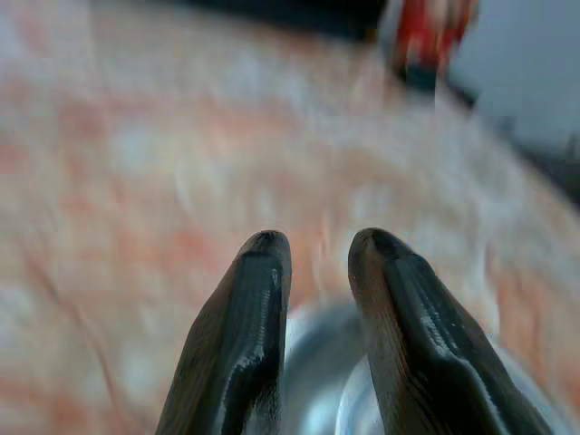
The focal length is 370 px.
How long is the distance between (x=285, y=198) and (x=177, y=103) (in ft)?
0.611

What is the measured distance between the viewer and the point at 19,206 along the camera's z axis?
0.256 metres

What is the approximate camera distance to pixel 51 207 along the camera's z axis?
26.3 centimetres

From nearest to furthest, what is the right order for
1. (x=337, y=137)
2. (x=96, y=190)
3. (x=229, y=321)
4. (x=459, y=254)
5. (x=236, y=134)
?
(x=229, y=321), (x=96, y=190), (x=459, y=254), (x=236, y=134), (x=337, y=137)

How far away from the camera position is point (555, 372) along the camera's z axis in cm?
27.3

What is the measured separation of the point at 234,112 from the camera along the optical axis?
435 mm

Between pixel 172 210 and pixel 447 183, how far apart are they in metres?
0.328

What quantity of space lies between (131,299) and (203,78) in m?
0.351

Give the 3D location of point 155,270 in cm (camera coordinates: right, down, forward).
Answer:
(-9.3, 3.7, 24.6)

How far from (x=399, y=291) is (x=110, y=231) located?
24.3 cm

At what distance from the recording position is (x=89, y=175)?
29.7cm

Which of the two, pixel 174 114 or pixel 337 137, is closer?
pixel 174 114

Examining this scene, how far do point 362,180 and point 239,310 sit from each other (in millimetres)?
349

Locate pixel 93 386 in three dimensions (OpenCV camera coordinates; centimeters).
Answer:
(-10.2, 8.7, 18.5)

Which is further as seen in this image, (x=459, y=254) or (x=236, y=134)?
(x=236, y=134)

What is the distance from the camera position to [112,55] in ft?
1.541

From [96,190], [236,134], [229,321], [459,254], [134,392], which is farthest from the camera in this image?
[236,134]

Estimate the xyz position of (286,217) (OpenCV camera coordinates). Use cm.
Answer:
(-0.6, 0.1, 31.9)

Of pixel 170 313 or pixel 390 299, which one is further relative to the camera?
pixel 170 313

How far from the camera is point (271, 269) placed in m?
0.072

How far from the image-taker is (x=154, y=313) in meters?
0.223

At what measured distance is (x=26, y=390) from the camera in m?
0.177

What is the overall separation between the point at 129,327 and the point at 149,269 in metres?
0.044
